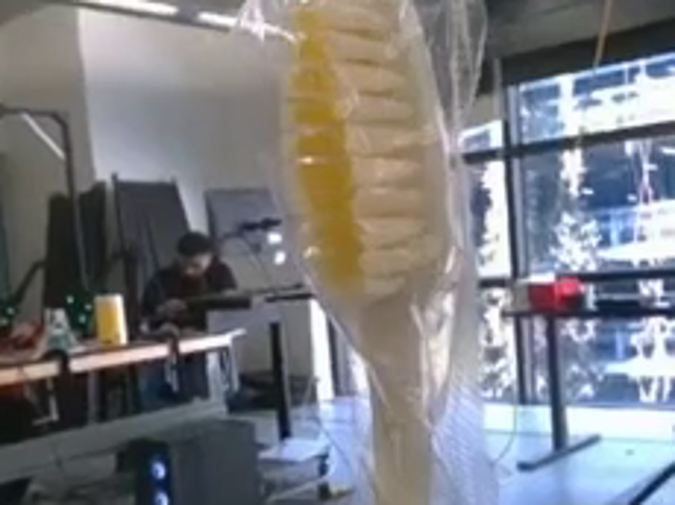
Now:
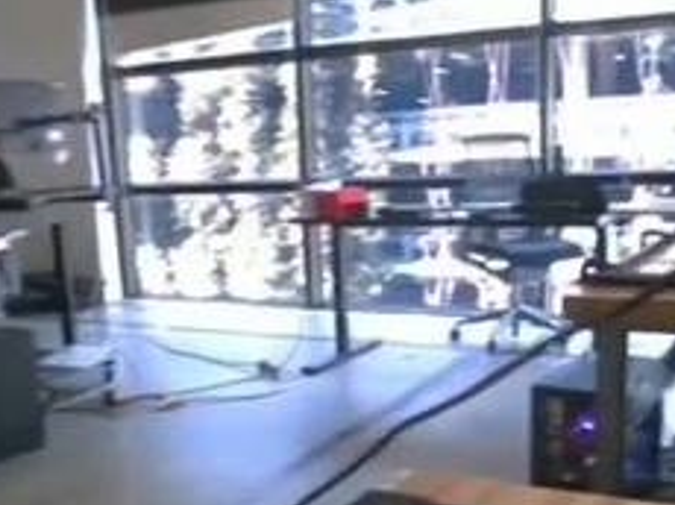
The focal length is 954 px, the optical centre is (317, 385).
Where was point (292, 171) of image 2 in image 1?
[502, 269]
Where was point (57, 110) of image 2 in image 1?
[277, 214]
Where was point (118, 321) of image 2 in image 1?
[331, 417]
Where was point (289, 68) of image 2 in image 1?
[496, 169]
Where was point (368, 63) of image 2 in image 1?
[575, 161]
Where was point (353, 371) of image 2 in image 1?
[572, 467]
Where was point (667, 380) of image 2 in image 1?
out of view
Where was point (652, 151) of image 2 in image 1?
out of view
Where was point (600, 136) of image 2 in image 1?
out of view
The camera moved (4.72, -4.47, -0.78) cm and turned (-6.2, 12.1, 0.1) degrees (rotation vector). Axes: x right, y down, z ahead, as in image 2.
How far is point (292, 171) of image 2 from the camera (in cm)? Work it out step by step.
In image 1: (502, 269)
Lens distortion: small
Corrected for the turn = (502, 269) rotated by (6.2, -12.1, -0.1) degrees = (299, 165)
Shift in x = 299 - 292 = 7 px, too small to triangulate
Depth ≈ 541.2 cm
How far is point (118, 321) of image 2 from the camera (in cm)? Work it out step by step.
In image 1: (331, 417)
Lens distortion: small
Corrected for the turn = (331, 417) rotated by (6.2, -12.1, -0.1) degrees = (127, 313)
Shift in x = 127 - 118 = 9 px, too small to triangulate
Depth ≈ 590.0 cm
